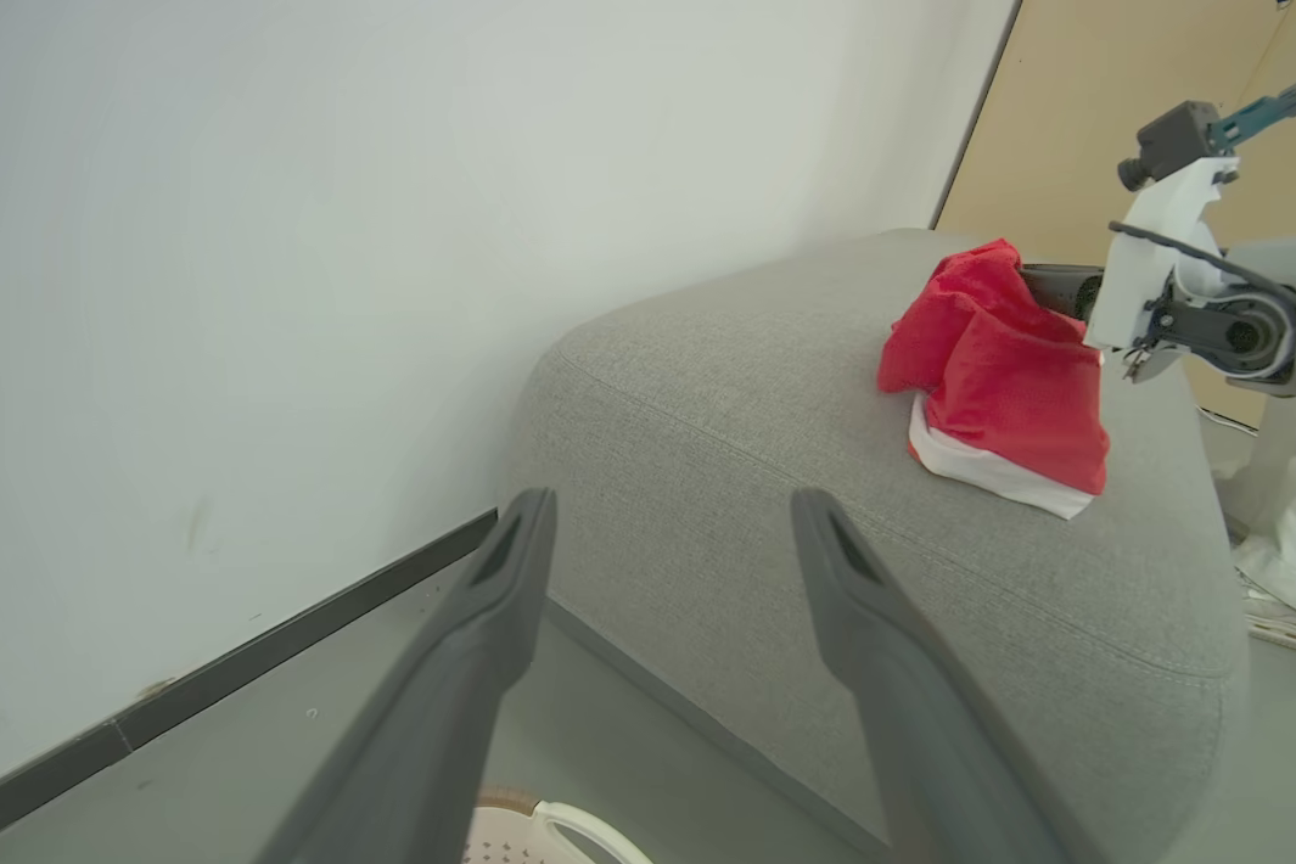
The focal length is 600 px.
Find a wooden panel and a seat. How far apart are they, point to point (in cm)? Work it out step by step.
Wooden panel: pixel (1099, 110), depth: about 118.5 cm
Seat: pixel (759, 463), depth: about 38.2 cm
Offset across the image: about 105.0 cm
Depth offset = 118.5 - 38.2 = 80.3 cm
Straight-line distance = sqrt(offset across the image^2 + depth offset^2) = sqrt(105.0^2 + 80.3^2) = 132.2 cm
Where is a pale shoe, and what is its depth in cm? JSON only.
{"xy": [1283, 621], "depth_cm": 78.2}
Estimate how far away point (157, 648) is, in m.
0.433
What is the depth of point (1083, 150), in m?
1.220
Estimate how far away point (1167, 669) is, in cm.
29.4
